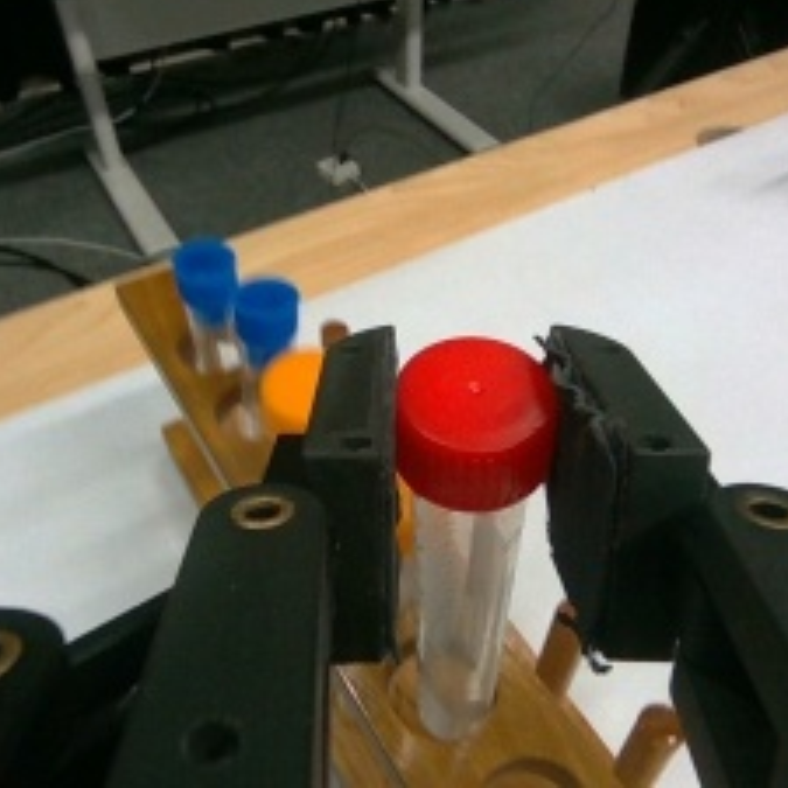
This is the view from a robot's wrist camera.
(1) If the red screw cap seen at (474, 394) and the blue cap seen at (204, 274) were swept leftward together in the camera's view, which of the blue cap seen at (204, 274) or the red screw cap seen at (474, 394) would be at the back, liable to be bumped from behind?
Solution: the red screw cap
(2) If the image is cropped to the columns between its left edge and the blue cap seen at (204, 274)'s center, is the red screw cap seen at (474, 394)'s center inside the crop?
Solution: no
